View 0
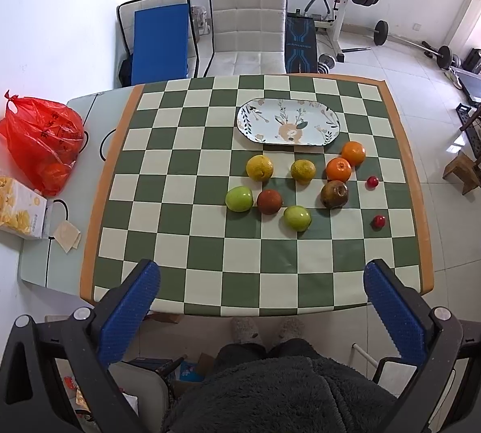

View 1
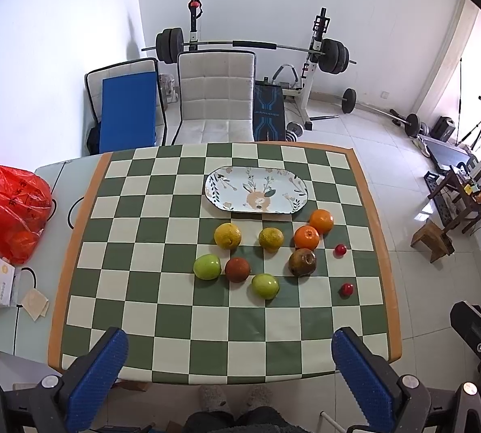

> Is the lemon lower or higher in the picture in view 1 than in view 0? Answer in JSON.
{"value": "lower"}
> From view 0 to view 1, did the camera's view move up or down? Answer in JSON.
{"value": "up"}
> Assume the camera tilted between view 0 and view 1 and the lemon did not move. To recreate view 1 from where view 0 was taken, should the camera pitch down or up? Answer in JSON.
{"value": "up"}
